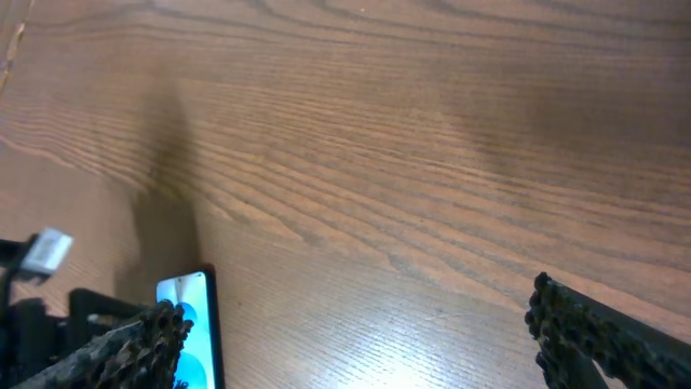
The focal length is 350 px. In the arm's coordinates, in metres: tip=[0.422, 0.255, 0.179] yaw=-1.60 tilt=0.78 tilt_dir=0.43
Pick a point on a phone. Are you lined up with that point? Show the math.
Phone: pixel (192, 318)
Going straight down, the gripper lands at: (443, 298)
Error right in the image ~ -0.237 m
Error up in the image ~ -0.025 m
Image right, in the arm's axes = (cos(yaw), sin(yaw)) = (cos(-1.60), sin(-1.60)) = (-0.029, -1.000)
Image up, in the arm's axes = (-sin(yaw), cos(yaw)) = (1.000, -0.029)
Move = error right * image right + error up * image up = -0.237 * (-0.029, -1.000) + (-0.025) * (1.000, -0.029) = (-0.018, 0.238) m
New position = tip + move = (0.422, 0.255) + (-0.018, 0.238) = (0.404, 0.493) m
Distance to move = sqrt((-0.018)**2 + 0.238**2) = 0.239 m
Lined up (within 0.02 m)? 0.239 >= 0.02, so no
